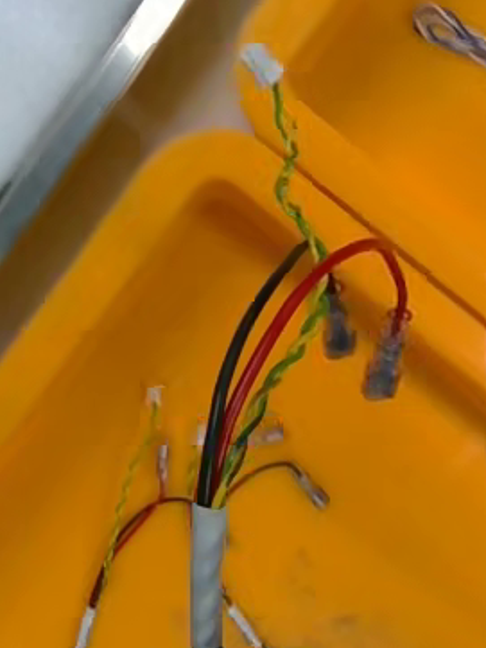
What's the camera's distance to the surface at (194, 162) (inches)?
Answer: That's 8.5 in.
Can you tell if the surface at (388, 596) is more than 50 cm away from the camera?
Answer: No
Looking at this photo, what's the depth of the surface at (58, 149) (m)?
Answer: It's about 0.245 m away.
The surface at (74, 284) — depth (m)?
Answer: The depth is 0.220 m.
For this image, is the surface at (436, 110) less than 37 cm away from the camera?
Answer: Yes
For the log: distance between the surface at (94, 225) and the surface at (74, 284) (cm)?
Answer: About 6.9 cm, straight-line.
